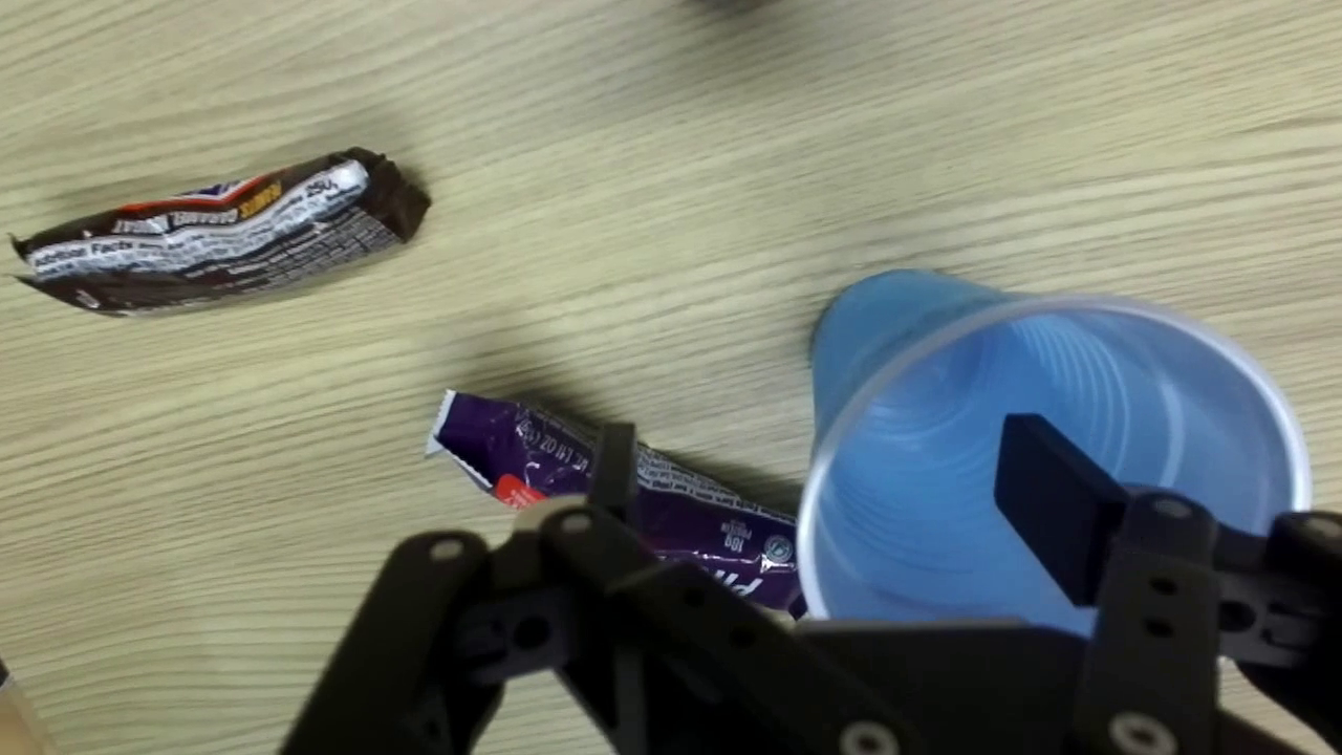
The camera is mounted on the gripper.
> gripper aperture needed for the brown bar at pixel x=226, y=237? A rough figure will do. Reply in plain English.
3 centimetres
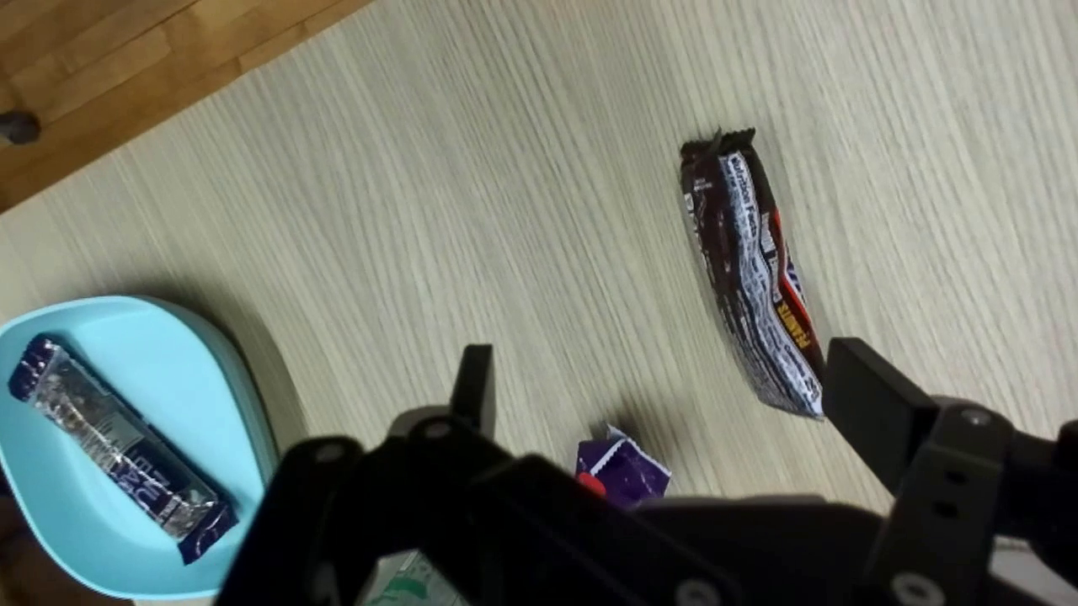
> gripper aperture needed for the dark brown peanut bar? A rough figure will do. Reply in plain English.
4 centimetres
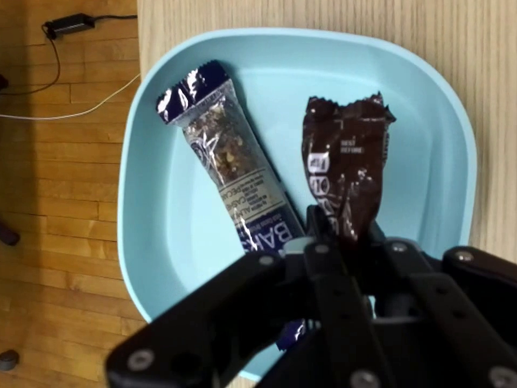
> gripper aperture needed for the brown-wrapped bar at pixel x=350, y=156? A rough figure will do. Reply in plain English.
3 centimetres
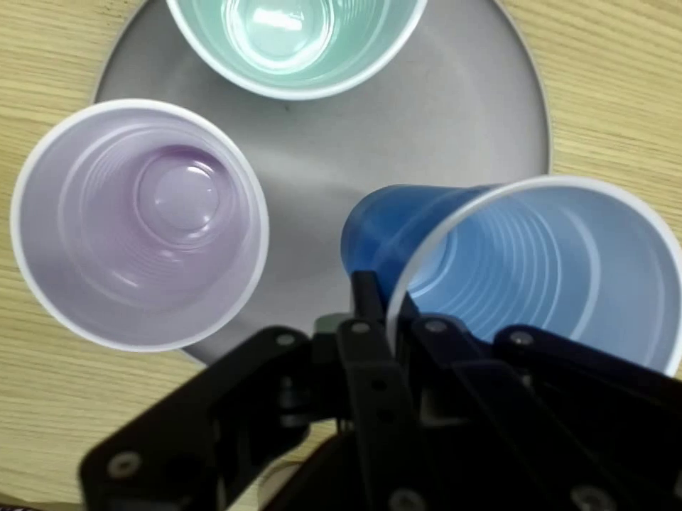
> gripper aperture needed for the magenta cup at pixel x=138, y=220? A rough figure will do. Reply in plain English.
9 centimetres
